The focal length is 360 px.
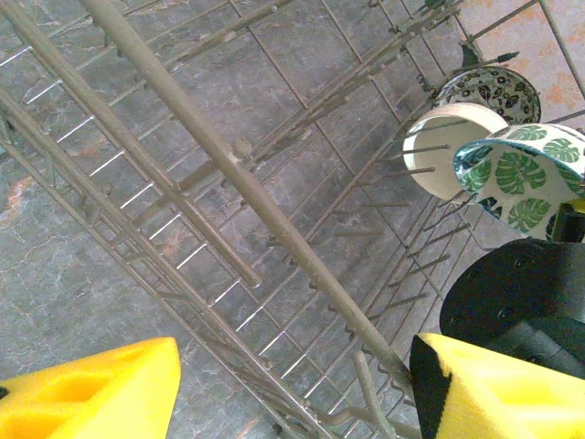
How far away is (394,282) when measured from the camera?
17.02 inches

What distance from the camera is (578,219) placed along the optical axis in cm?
23.3

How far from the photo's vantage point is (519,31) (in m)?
0.587

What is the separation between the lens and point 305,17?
0.424 meters

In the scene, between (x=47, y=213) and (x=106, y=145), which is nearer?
(x=47, y=213)

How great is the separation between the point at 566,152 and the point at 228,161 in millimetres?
249

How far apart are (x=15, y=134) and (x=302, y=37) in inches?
12.05

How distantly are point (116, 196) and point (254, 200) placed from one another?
0.736 feet

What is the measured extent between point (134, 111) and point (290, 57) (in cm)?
18.8

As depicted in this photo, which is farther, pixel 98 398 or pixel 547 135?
pixel 547 135

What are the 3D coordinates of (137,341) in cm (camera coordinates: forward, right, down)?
(27.9, -11.7, 9.4)

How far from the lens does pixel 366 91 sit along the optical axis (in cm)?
45.8

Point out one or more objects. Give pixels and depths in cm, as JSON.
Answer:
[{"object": "plain white bowl", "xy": [448, 147], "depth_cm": 38.7}, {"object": "dark patterned bowl", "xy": [489, 91], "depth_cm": 42.6}]

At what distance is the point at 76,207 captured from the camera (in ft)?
0.884

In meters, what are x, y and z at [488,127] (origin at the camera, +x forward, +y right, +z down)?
(0.333, 0.187, -0.086)

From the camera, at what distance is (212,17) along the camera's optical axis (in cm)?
35.9

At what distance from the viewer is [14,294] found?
9.60 inches
